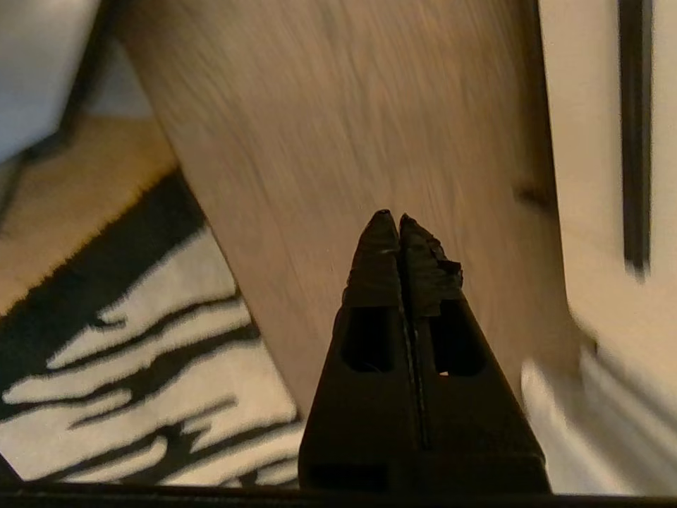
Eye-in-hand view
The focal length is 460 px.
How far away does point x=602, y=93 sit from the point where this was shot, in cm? 41 centimetres or so.
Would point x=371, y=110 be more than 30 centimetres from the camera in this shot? Yes
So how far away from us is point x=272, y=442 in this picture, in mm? 762 millimetres, roughly.
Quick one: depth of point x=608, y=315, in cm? Somewhere near 53 centimetres.
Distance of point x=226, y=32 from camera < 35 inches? Yes
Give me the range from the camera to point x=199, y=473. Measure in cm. About 73 centimetres.
